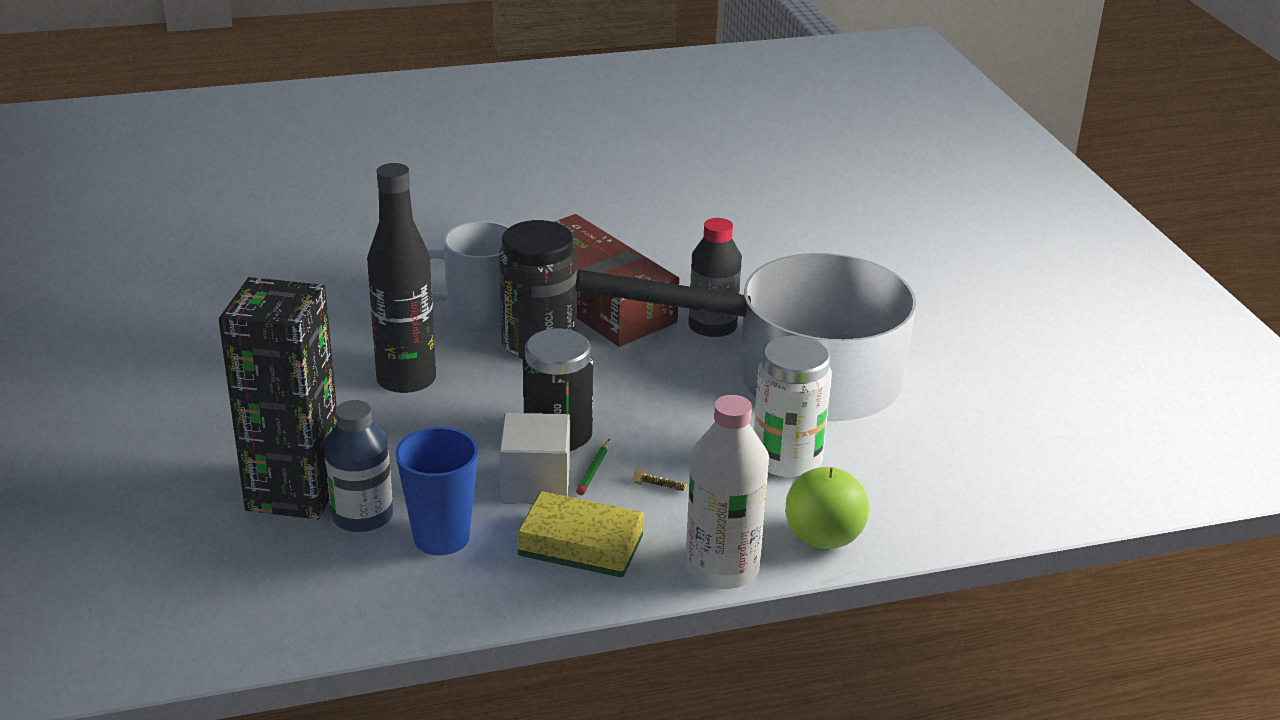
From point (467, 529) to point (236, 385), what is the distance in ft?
0.761

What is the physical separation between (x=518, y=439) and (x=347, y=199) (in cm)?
62.0

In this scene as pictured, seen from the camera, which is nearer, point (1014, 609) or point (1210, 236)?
point (1014, 609)

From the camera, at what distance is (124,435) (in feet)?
5.053

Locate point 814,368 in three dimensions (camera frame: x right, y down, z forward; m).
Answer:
(0.156, 0.008, 1.445)

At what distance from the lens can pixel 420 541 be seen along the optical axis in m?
1.401

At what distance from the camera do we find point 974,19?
3.397 meters

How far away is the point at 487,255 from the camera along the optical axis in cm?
174.8

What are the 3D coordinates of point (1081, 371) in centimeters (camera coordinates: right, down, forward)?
(45.6, 1.2, 167.4)

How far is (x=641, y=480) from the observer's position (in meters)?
1.492

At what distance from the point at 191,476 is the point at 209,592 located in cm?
16.7

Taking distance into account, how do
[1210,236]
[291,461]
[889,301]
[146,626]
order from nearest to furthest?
1. [146,626]
2. [291,461]
3. [889,301]
4. [1210,236]

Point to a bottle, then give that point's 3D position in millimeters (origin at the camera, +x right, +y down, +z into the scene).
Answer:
[400, 290], at (-229, -66, 1547)

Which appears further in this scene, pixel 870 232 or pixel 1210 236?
pixel 1210 236

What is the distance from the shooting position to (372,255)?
1.544 metres

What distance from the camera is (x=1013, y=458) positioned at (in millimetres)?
1544

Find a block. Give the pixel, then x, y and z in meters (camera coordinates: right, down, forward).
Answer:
[534,456], at (-0.094, 0.086, 1.437)

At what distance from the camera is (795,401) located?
145.5 centimetres

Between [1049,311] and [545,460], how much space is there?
2.114 ft
